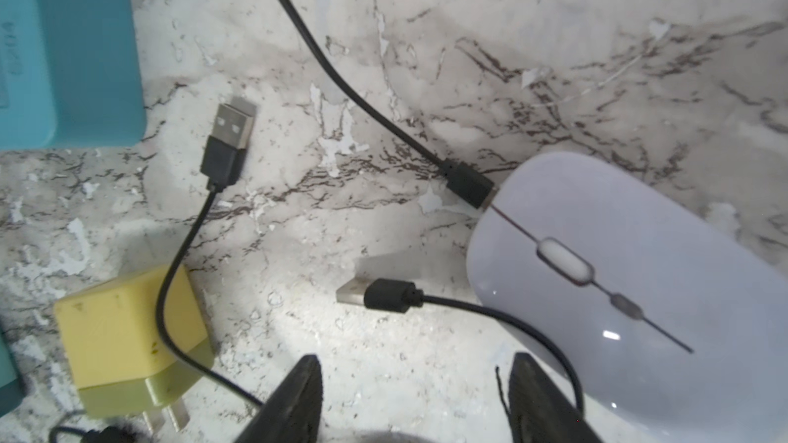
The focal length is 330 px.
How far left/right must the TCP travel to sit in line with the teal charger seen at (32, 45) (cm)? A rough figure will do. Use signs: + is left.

+12

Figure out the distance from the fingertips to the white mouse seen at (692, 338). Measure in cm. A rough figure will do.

8

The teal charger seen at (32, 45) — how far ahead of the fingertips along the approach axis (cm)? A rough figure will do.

5

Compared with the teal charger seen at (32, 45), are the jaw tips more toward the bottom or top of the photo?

bottom

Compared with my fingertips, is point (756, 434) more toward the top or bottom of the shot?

bottom

